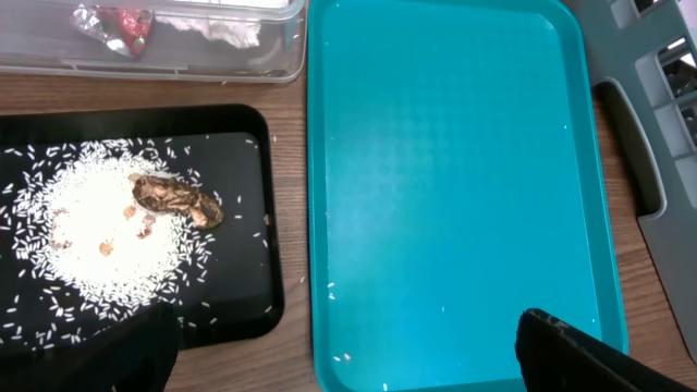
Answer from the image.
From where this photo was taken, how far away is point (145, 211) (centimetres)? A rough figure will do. The depth is 29cm.
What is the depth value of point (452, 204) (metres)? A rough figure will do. It's about 0.35m away.
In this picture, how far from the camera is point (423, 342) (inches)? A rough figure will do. 13in or so.
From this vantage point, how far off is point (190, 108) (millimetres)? 281mm from the camera.
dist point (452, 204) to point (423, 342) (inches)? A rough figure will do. Approximately 5in.
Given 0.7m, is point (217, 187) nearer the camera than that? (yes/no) Yes.
